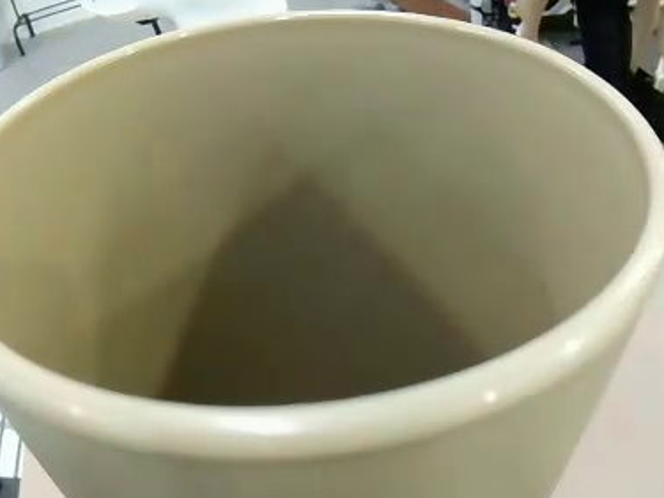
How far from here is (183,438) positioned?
0.152ft

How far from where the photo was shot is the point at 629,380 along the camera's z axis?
19.11 inches

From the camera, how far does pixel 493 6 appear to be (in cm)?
288.2

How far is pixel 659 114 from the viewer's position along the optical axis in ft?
7.002

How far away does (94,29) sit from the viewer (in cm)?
362.6

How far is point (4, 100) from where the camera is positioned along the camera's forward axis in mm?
3068

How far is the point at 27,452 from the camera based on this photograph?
0.500 m

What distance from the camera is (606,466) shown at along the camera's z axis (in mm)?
433

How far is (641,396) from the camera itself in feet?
1.549

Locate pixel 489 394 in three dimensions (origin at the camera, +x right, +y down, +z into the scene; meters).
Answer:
(0.012, 0.011, 0.048)
